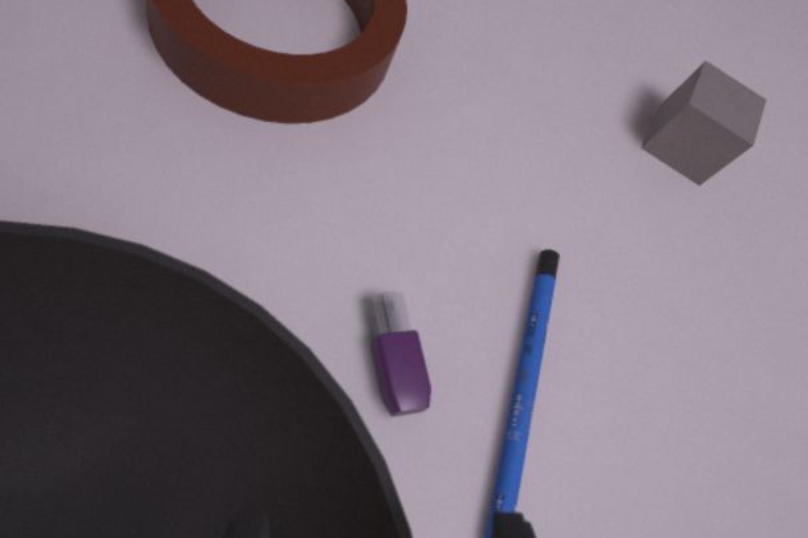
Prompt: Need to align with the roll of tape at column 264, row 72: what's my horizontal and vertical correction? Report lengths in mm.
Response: Translate 42 millimeters left and 78 millimeters up.

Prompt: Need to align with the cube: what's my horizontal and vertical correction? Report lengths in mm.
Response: Translate 141 millimeters right and 54 millimeters up.

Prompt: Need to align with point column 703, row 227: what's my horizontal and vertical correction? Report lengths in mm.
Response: Translate 148 millimeters right and 8 millimeters up.

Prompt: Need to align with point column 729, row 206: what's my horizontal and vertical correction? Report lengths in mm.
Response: Translate 166 millimeters right and 14 millimeters up.

